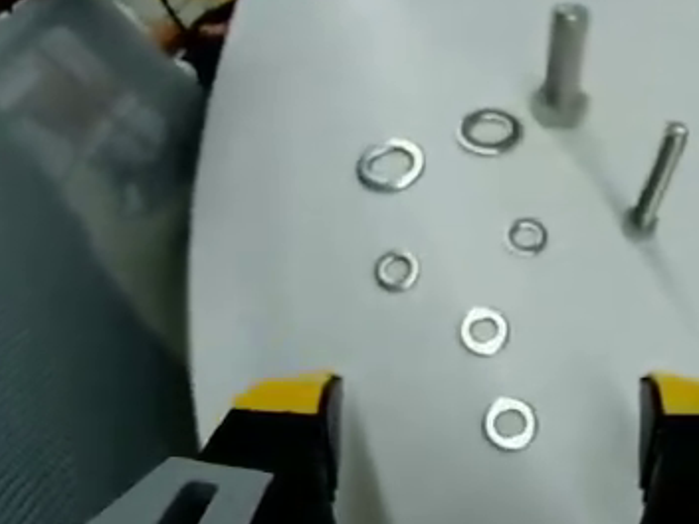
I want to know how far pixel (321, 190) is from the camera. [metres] I'd say 0.212 metres.
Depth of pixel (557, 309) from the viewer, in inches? About 5.7 inches from the camera.
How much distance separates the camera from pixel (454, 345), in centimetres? Maybe 15.2 centimetres.
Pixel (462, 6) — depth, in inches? The depth is 11.5 inches.
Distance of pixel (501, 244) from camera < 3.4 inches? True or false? False
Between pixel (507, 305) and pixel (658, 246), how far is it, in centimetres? Estimated: 7.2 centimetres.
